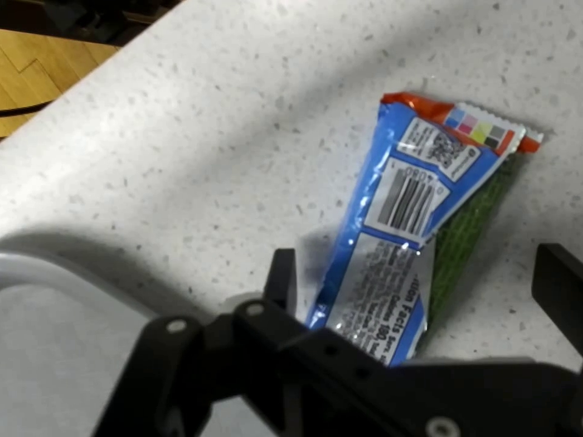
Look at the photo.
The spot at pixel [102, 283] vs the spot at pixel [50, 93]: is the first one nearer the camera? (yes/no)
=> yes
Ranking the spot at pixel [474, 209] and the spot at pixel [234, 109] by distance from the camera, which comes out farther?
=> the spot at pixel [234, 109]
So how far is the spot at pixel [102, 283] from the spot at pixel [474, 209], in cm?
=> about 13.2 cm
Taking 46 cm as the threshold, is the spot at pixel [68, 386] beyond it from the camera? (yes/no)
=> no
Which is further into the scene, the spot at pixel [543, 110] or the spot at pixel [317, 261]?
=> the spot at pixel [317, 261]
Q: distance between the spot at pixel [234, 109] and the spot at pixel [317, 261], in cm?
=> about 6.3 cm
